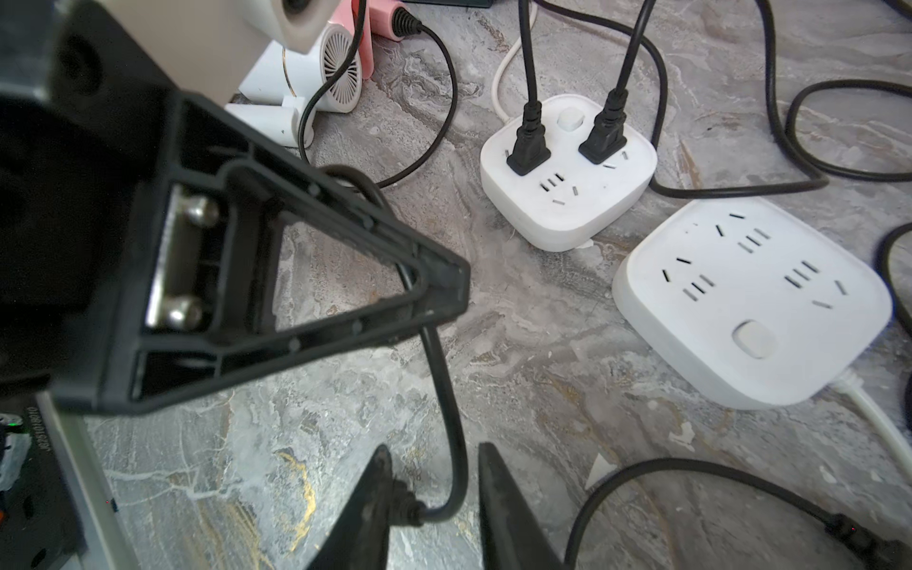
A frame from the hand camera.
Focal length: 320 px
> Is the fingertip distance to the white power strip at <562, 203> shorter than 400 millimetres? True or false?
true
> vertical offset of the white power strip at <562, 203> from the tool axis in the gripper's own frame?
up by 38 millimetres
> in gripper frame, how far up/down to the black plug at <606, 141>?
up by 72 millimetres
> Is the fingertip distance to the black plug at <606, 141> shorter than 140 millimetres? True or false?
false
